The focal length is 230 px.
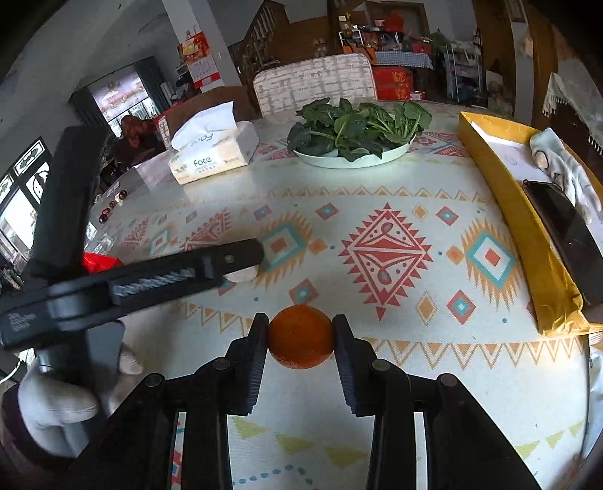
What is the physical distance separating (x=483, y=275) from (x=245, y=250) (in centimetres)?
17.1

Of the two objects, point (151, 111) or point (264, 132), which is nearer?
point (264, 132)

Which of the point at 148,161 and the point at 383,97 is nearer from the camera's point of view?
the point at 148,161

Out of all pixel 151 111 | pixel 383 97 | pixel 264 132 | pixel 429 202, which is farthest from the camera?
pixel 151 111

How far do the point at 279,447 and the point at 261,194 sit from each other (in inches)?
9.70

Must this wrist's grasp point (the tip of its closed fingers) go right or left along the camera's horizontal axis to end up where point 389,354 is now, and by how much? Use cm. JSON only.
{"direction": "right", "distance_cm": 5.2}

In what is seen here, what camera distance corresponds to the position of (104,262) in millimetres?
245

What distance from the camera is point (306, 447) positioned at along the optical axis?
0.099 meters

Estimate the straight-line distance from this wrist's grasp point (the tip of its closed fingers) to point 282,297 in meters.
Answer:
0.041

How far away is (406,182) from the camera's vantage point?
8.29 inches

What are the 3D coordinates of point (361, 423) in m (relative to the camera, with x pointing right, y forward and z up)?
(0.035, 0.100, -0.089)

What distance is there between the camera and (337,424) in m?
0.103

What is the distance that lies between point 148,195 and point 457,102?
368.9 cm

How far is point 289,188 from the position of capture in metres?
0.253

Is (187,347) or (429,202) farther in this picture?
(429,202)

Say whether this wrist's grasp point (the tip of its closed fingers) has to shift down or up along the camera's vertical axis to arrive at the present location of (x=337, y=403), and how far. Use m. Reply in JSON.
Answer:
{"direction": "down", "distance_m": 0.044}

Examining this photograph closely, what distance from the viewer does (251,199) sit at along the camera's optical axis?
26.0cm

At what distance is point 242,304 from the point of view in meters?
0.172

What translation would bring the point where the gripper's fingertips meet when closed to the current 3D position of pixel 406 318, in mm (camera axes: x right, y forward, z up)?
(67, 2, 0)

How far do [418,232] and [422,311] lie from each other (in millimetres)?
70

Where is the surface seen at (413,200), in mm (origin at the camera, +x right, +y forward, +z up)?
(108, 191, 56)

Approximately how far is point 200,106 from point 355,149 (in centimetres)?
79.9

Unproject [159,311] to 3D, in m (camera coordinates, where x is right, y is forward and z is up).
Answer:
(-0.134, 0.191, -0.049)

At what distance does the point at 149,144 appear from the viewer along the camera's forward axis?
105.51 inches

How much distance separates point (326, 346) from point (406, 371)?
5.4cm

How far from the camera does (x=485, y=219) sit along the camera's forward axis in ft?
0.508

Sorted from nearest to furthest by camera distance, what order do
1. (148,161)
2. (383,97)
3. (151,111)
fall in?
(148,161) → (383,97) → (151,111)
